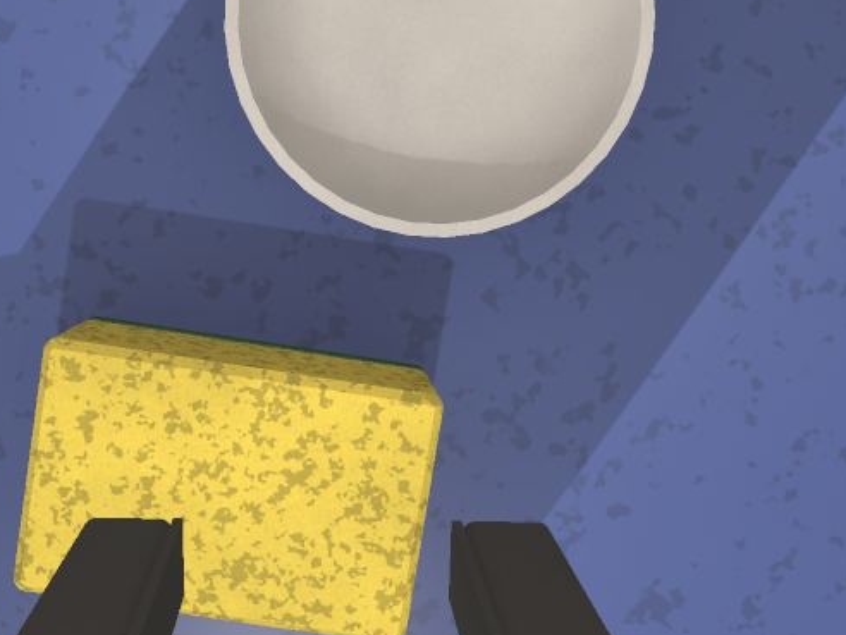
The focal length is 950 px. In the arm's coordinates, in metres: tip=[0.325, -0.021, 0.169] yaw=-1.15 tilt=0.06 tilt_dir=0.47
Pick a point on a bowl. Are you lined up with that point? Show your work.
Bowl: pixel (439, 35)
Where the gripper would land: (320, 396)
Offset right in the image ≈ 0.028 m
Offset up in the image ≈ 0.082 m
Image right, in the arm's axes = (cos(yaw), sin(yaw)) = (cos(-1.15), sin(-1.15)) = (0.408, -0.913)
Image up, in the arm's axes = (-sin(yaw), cos(yaw)) = (0.913, 0.408)
Move = offset right × image right + offset up × image up = 0.028 × (0.408, -0.913) + 0.082 × (0.913, 0.408) = (0.086, 0.008) m
New position = tip + move = (0.325, -0.021) + (0.086, 0.008) = (0.411, -0.013) m
Length of the move = √(0.086² + 0.008²) = 0.086 m
Lined up (within 0.02 m)? 0.086 ≥ 0.02, so no
